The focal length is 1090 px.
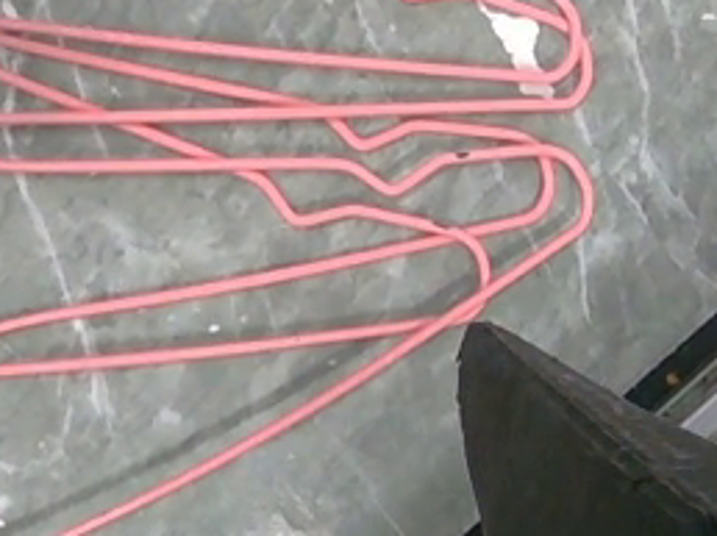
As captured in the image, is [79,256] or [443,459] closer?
[79,256]

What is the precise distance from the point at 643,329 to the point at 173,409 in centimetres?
17.8

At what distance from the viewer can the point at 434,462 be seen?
1.331ft

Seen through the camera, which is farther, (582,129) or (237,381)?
(582,129)

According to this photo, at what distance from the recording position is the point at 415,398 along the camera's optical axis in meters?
0.402

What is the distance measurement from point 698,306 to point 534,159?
86mm

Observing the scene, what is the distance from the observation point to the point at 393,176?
0.396 meters

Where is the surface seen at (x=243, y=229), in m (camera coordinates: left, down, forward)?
(0.041, -0.014, 0.382)

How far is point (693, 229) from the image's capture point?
16.92 inches

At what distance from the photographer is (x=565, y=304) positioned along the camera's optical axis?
0.417 m

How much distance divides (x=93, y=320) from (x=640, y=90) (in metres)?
0.219

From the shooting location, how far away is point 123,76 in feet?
1.204

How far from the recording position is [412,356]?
401 millimetres

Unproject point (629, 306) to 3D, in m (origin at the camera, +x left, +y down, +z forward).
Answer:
(-0.099, 0.014, 0.424)

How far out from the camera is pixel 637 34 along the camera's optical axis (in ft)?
1.377

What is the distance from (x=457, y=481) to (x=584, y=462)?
30.2 centimetres

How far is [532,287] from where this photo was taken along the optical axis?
41.3 centimetres

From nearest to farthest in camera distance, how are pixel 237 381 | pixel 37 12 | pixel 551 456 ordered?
pixel 551 456
pixel 37 12
pixel 237 381

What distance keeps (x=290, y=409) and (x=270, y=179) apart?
0.269 feet

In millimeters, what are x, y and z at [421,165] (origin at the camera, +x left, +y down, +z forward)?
(-22, -37, 397)

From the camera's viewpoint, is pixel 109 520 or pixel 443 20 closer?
pixel 109 520

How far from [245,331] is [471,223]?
0.091 meters

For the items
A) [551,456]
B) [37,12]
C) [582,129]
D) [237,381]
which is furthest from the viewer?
[582,129]
